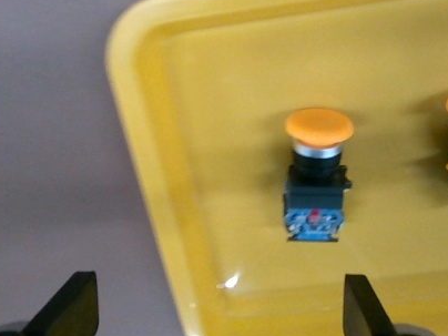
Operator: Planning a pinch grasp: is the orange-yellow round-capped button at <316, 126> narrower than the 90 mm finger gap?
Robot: Yes
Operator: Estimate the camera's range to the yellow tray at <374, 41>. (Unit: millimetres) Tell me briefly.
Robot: Depth: 251 mm.
